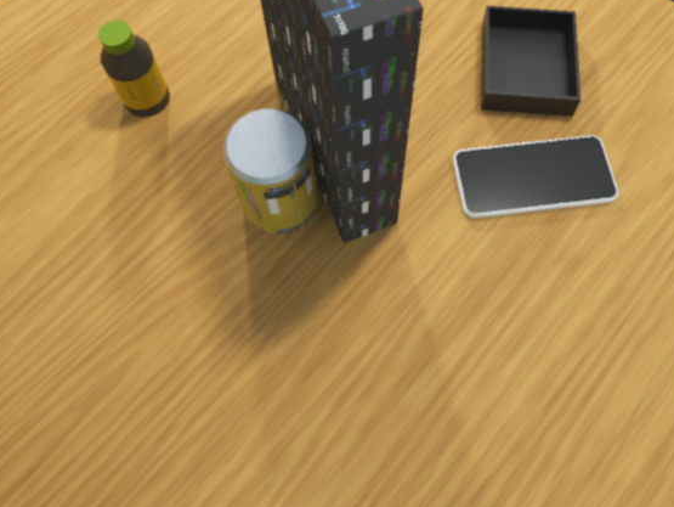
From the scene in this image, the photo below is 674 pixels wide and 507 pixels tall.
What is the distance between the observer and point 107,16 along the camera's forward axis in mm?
752

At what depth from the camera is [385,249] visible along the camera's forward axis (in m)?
0.64

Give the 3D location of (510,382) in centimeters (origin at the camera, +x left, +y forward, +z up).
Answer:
(-15.2, 58.6, -11.2)

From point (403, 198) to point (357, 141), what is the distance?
0.19m

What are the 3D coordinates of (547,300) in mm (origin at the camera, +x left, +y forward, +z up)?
(-194, 612, -43)

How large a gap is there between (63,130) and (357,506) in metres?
0.47

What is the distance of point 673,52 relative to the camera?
0.71m

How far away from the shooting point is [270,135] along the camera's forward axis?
55.9 centimetres

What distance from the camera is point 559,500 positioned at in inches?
21.67

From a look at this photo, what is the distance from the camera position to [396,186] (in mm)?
568

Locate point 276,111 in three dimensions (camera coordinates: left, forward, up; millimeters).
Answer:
(52, 568, 122)

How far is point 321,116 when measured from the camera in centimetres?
49.5

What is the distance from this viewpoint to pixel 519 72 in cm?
70.3

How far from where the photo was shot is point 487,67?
0.67m
